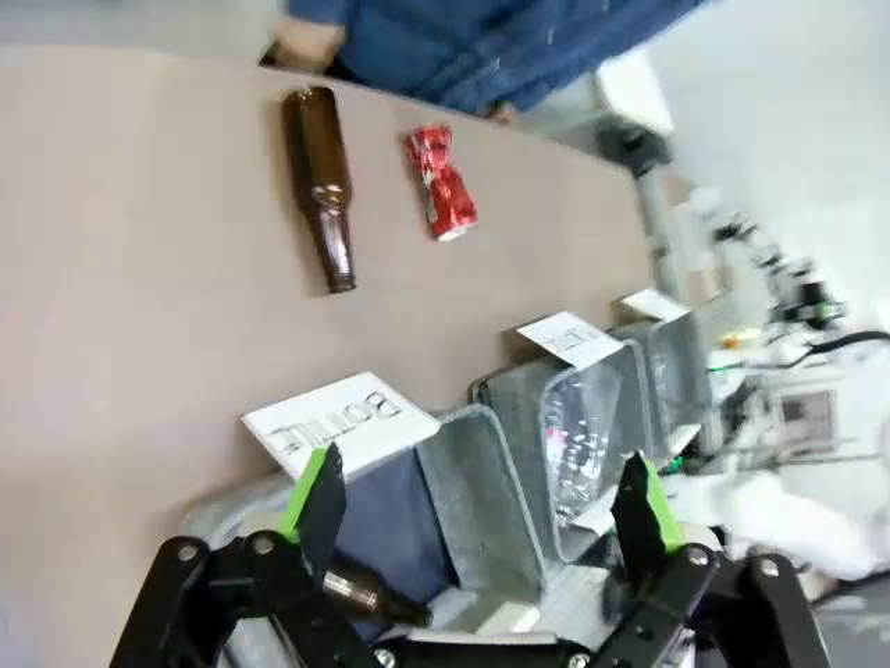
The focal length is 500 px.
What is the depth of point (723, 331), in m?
2.239
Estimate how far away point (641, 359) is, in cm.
76.6
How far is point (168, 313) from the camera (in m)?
0.350
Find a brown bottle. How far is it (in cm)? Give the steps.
Pixel: (316, 152)
Edges: (296, 195), (351, 185)
Span in the image = √((351 − 296)² + (195 − 185)²) = 56 px
Physical span ≈ 5.1 cm
Depth = focal length × physical span / span in the image = 500 × 5.1 / 56 = 45.5 cm
